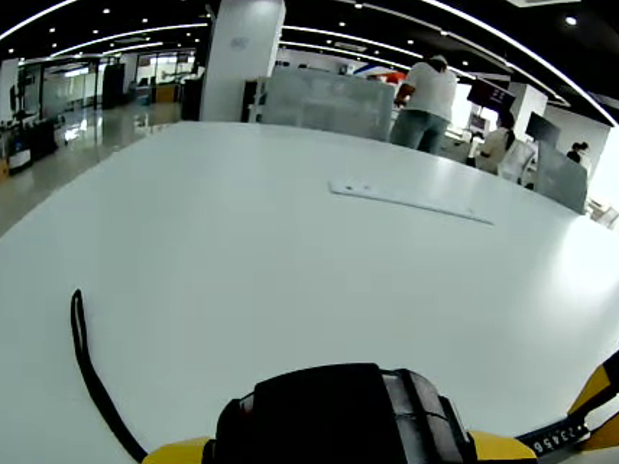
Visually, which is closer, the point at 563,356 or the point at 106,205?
the point at 563,356

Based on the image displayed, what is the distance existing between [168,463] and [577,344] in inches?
13.78

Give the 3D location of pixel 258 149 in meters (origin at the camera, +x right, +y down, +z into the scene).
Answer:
(-0.104, -0.166, 0.594)

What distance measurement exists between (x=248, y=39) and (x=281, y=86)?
3866mm

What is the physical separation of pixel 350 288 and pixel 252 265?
84 millimetres

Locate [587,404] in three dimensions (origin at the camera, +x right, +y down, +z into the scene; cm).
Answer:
(19.7, 11.3, 12.3)

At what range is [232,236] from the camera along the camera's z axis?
29.2cm

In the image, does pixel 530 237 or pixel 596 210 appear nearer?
pixel 530 237

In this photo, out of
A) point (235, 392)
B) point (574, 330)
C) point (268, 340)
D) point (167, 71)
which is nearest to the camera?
point (235, 392)

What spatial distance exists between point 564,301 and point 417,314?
9.21 inches

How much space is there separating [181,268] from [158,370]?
10.1 centimetres

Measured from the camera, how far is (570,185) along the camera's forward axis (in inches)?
44.35

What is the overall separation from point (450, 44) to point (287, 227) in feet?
20.820

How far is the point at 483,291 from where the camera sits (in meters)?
0.267

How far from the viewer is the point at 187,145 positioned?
23.39 inches

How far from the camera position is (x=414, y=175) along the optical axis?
0.601 m

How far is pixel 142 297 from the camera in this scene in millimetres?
202

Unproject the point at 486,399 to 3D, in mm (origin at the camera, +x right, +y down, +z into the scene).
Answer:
(115, 106, 153)

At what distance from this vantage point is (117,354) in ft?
0.509

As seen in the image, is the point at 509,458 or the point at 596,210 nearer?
the point at 509,458

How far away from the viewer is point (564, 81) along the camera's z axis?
3.755 metres

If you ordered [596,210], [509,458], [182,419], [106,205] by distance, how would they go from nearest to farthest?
[509,458] → [182,419] → [106,205] → [596,210]

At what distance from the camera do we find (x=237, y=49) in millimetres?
3980
